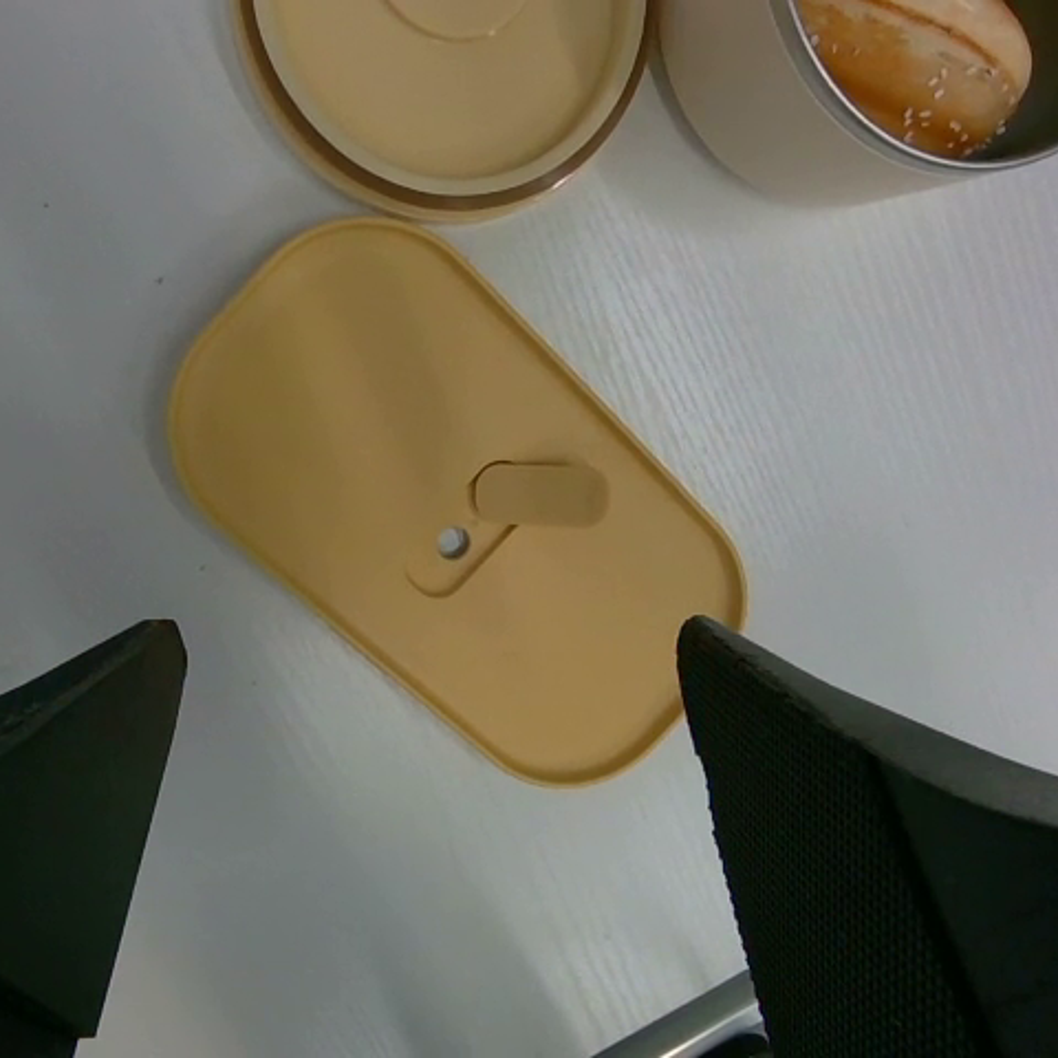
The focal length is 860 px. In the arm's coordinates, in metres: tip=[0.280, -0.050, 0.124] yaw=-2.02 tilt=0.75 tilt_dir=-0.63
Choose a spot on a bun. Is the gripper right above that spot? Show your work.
Bun: pixel (937, 71)
Spot straight below the gripper: (366, 545)
Gap right in the image ≈ 0.133 m
Gap up in the image ≈ 0.120 m
Image right, in the arm's axes = (cos(yaw), sin(yaw)) = (cos(-2.02), sin(-2.02)) = (-0.434, -0.901)
Image up, in the arm's axes = (-sin(yaw), cos(yaw)) = (0.901, -0.434)
Move = gap right × image right + gap up × image up = 0.133 × (-0.434, -0.901) + 0.120 × (0.901, -0.434) = (0.050, -0.172) m
Target = tip + move = (0.280, -0.050) + (0.050, -0.172) = (0.330, -0.222) m
Length of the move = √(0.050² + (-0.172)²) = 0.179 m
Lined up (within 0.02 m)? 0.179 ≥ 0.02, so no
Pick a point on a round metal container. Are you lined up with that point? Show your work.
Round metal container: pixel (754, 93)
Spot straight below the gripper: (366, 545)
Gap right in the image ≈ 0.096 m
Gap up in the image ≈ 0.118 m
Image right, in the arm's axes = (cos(yaw), sin(yaw)) = (cos(-2.02), sin(-2.02)) = (-0.434, -0.901)
Image up, in the arm's axes = (-sin(yaw), cos(yaw)) = (0.901, -0.434)
Move = gap right × image right + gap up × image up = 0.096 × (-0.434, -0.901) + 0.118 × (0.901, -0.434) = (0.065, -0.138) m
Target = tip + move = (0.280, -0.050) + (0.065, -0.138) = (0.345, -0.188) m
Length of the move = √(0.065² + (-0.138)²) = 0.153 m
Lined up (within 0.02 m)? 0.153 ≥ 0.02, so no
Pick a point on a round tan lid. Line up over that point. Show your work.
Round tan lid: pixel (437, 109)
Spot straight below the gripper: (366, 545)
Gap right in the image ≈ 0.020 m
Gap up in the image ≈ 0.120 m
Image right, in the arm's axes = (cos(yaw), sin(yaw)) = (cos(-2.02), sin(-2.02)) = (-0.434, -0.901)
Image up, in the arm's axes = (-sin(yaw), cos(yaw)) = (0.901, -0.434)
Move = gap right × image right + gap up × image up = 0.020 × (-0.434, -0.901) + 0.120 × (0.901, -0.434) = (0.099, -0.070) m
Target = tip + move = (0.280, -0.050) + (0.099, -0.070) = (0.379, -0.120) m
Length of the move = √(0.099² + (-0.070)²) = 0.121 m
Lined up already (within 0.02 m)? 0.121 ≥ 0.02, so no
